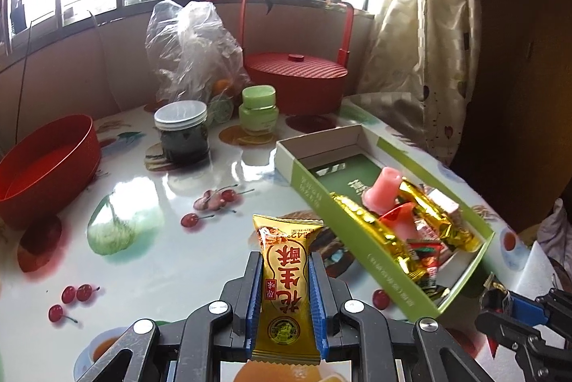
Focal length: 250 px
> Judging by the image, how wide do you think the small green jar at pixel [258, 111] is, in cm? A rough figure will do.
About 6 cm.
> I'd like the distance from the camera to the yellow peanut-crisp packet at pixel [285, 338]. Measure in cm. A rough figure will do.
About 10 cm.
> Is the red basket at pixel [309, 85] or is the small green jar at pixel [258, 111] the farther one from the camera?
The red basket.
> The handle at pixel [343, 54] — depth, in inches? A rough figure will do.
About 18 in.
